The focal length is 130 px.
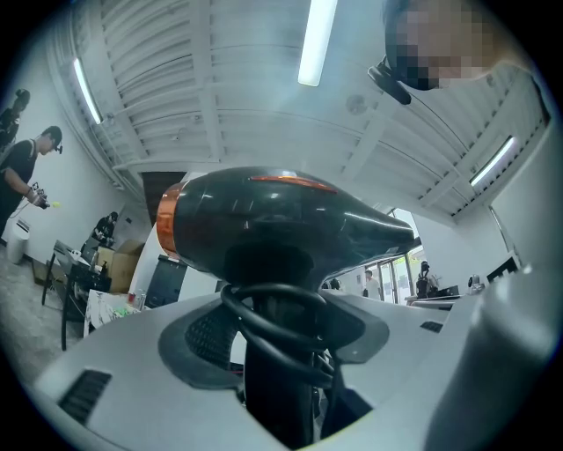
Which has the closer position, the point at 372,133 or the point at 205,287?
the point at 205,287

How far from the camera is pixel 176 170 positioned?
177.2cm

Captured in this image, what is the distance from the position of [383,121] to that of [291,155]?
1211 mm

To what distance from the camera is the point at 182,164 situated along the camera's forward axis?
1.67m

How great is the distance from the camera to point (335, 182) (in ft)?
5.99

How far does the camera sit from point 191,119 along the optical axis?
1285mm

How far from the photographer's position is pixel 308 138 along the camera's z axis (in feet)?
4.87

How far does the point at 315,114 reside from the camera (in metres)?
1.22

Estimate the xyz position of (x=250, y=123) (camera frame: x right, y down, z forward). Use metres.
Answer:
(-0.372, -1.251, 1.380)

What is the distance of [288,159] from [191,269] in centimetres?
177.7

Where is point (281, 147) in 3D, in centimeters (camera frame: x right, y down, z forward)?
(0.8, -104.6, 163.6)

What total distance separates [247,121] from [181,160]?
1163mm

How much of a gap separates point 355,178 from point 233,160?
183.1 cm

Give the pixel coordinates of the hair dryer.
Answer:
[282, 224]

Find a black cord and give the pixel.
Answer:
[267, 289]

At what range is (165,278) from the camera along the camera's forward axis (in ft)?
3.53

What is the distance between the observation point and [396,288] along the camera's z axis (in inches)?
153.34

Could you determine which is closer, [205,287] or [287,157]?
[205,287]

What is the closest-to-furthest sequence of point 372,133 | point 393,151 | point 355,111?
point 355,111
point 372,133
point 393,151
